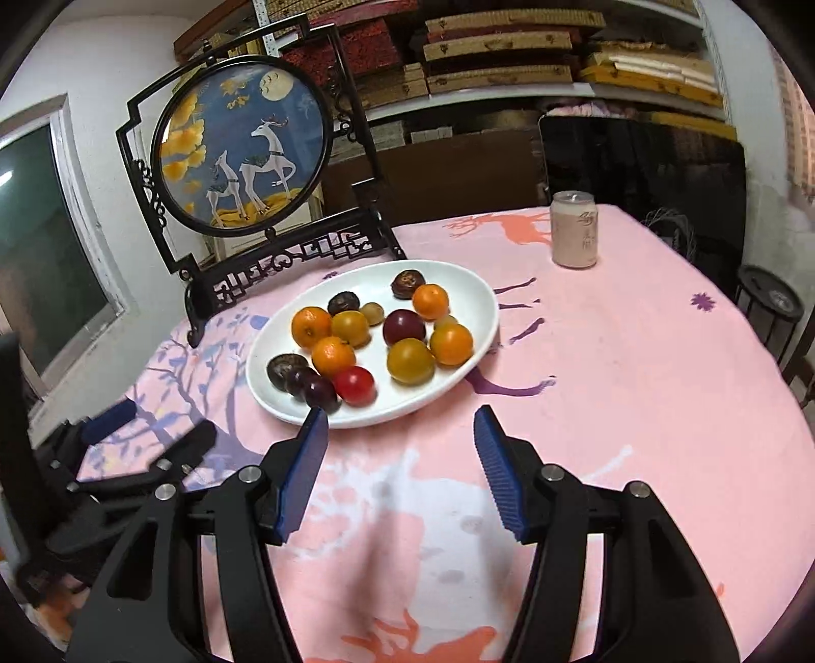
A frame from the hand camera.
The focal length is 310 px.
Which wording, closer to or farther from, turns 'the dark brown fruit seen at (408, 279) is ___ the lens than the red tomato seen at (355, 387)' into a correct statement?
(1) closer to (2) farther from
2
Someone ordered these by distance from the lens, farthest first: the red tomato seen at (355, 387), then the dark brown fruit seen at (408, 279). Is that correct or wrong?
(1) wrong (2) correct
1
